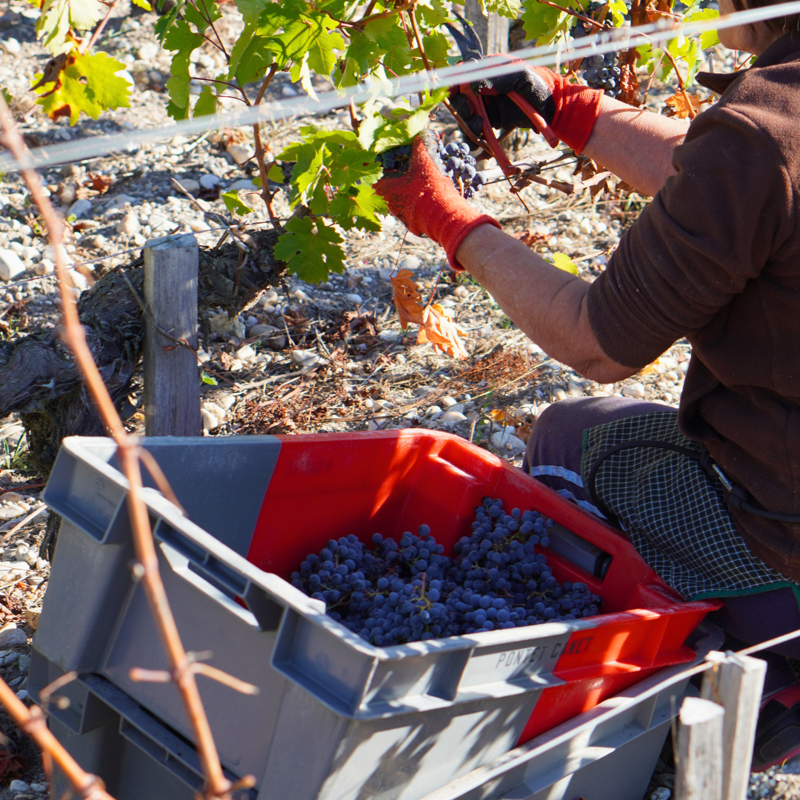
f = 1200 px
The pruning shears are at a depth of 130 cm.
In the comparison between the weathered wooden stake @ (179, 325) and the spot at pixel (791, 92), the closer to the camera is the spot at pixel (791, 92).
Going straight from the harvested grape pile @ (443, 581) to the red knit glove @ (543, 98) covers 54 cm.
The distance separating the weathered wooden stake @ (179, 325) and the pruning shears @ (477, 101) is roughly 41 cm.
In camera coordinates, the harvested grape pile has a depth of 121 cm.
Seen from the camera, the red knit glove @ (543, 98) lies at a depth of 132 cm.
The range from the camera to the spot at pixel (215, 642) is 98 cm.
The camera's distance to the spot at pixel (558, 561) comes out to 126 cm.
